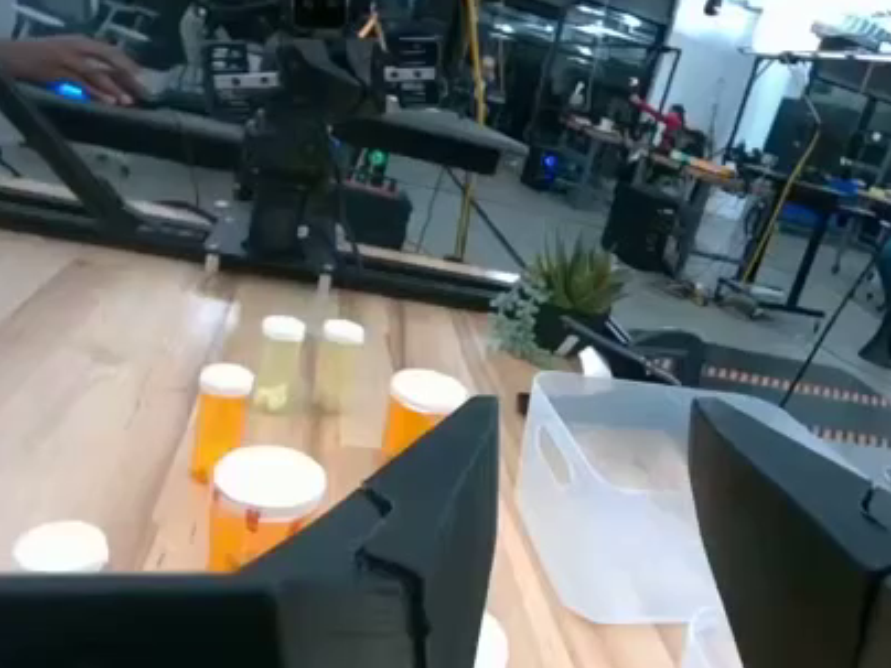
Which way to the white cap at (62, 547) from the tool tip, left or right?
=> Left, I think.
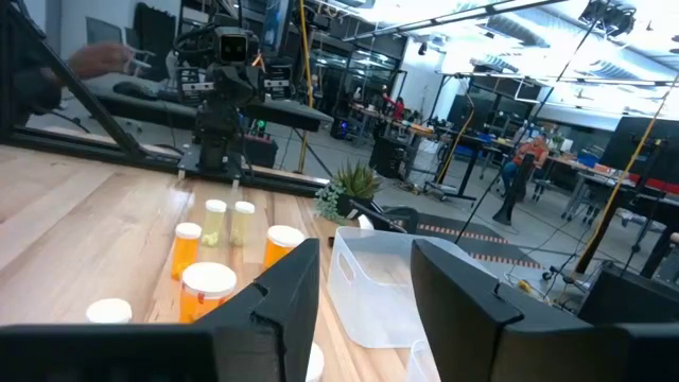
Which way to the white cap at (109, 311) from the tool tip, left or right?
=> Left, I think.
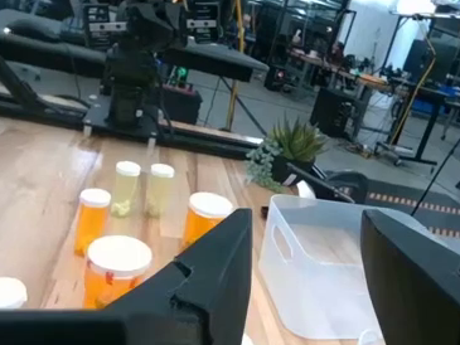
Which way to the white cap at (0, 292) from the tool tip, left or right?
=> Left, I think.
